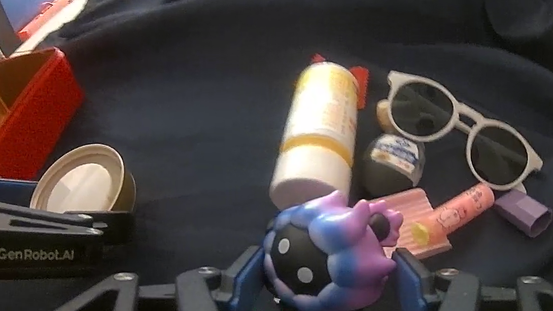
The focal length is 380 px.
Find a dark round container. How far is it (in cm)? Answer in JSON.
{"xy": [394, 161], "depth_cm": 23.8}
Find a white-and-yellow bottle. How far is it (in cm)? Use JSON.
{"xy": [320, 135], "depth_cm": 21.8}
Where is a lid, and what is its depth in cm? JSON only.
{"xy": [84, 181], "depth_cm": 20.1}
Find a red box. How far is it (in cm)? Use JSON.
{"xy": [34, 120], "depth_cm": 26.1}
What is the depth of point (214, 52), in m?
0.34
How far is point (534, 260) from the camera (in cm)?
19.4
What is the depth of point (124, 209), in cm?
19.3
